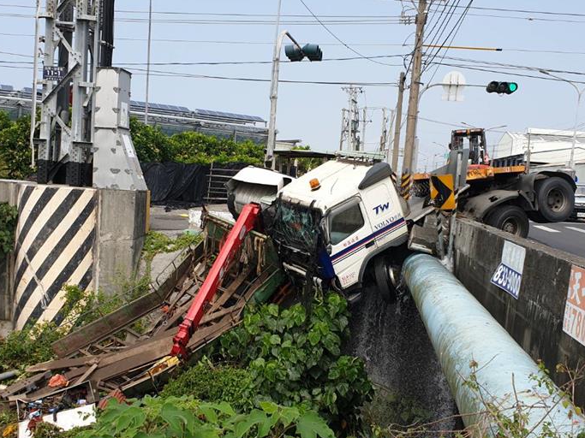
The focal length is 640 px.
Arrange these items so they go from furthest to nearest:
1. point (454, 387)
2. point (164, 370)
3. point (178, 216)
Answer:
point (178, 216) > point (164, 370) > point (454, 387)

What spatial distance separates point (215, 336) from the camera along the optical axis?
897 cm

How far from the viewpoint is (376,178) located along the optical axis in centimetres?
963

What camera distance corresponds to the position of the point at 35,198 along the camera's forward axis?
10.8 meters

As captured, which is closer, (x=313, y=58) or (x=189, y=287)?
(x=189, y=287)

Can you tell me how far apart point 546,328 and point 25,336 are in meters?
7.72

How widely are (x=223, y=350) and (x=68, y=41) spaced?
658cm

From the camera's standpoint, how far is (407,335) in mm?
10343

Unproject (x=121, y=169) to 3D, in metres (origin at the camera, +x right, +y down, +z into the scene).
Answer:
(-2.87, -0.83, 10.94)

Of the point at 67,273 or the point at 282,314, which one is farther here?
the point at 67,273

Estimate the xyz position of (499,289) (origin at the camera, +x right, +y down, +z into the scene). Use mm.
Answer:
(2607, 889, 7955)

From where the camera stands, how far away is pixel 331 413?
7911mm

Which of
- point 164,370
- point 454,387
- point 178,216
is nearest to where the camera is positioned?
point 454,387

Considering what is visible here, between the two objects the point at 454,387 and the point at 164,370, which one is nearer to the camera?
the point at 454,387

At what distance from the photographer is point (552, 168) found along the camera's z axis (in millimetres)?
12947

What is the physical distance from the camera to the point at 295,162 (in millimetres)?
17966

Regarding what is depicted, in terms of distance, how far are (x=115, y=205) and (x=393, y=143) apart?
27610 mm

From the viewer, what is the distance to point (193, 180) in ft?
74.2

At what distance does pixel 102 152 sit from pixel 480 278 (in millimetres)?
6506

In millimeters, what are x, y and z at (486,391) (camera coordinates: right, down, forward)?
(1200, 1065, 3896)

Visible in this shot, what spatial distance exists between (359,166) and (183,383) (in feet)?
14.7

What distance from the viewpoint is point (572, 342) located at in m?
5.44

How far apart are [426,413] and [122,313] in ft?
15.8
